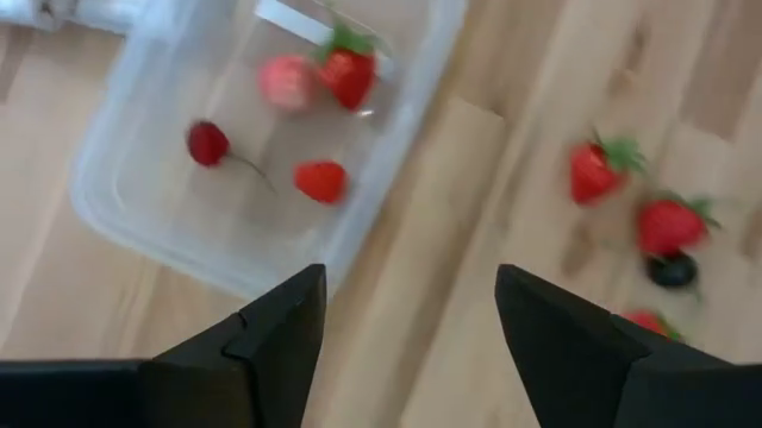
Filling the blank in 'the small strawberry seen at <322, 177> is to the ___ of the larger strawberry seen at <675, 220>', which word makes it true, left or right?
left
Would a leftward swipe starting at the small strawberry seen at <322, 177>, as seen by the camera, head toward the larger strawberry seen at <675, 220>?
no
